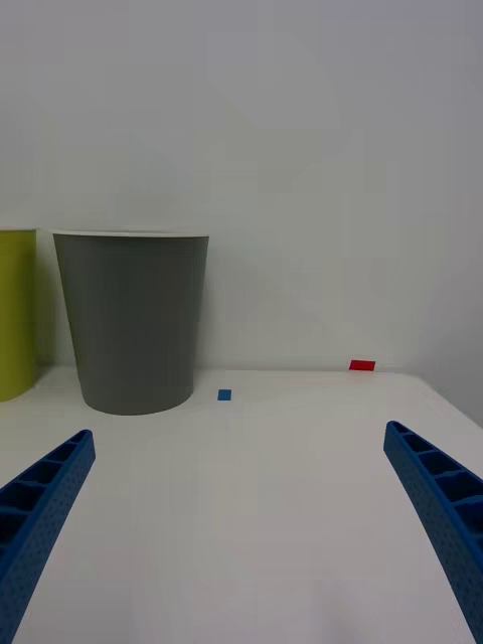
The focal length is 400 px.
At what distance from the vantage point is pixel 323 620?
0.833ft

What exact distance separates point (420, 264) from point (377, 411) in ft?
0.868

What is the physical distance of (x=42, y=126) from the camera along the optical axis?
0.568 m

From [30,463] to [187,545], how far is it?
0.651ft

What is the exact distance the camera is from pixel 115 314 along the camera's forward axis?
1.524ft

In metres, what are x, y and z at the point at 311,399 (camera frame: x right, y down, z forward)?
(0.104, 0.113, 0.578)

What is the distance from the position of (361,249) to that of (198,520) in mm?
482

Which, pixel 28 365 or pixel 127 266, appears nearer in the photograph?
pixel 127 266

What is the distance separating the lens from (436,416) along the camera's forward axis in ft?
1.781

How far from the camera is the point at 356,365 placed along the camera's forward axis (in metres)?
0.702

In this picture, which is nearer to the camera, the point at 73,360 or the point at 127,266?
the point at 127,266

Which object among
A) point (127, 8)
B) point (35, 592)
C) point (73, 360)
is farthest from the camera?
point (73, 360)

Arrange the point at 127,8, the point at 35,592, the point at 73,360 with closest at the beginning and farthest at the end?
1. the point at 35,592
2. the point at 127,8
3. the point at 73,360

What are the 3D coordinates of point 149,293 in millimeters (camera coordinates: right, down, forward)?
(-106, -35, 464)

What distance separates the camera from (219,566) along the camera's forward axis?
0.291 meters

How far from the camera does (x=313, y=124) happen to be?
1.911ft

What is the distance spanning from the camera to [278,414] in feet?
1.742

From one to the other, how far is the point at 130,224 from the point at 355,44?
0.418 meters

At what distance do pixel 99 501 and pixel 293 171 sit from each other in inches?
20.06

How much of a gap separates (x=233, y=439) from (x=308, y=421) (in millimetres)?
109

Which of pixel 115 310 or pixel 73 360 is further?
pixel 73 360

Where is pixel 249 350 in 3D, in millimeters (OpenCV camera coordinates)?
(15, 48, 686)

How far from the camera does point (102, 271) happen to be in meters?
0.444
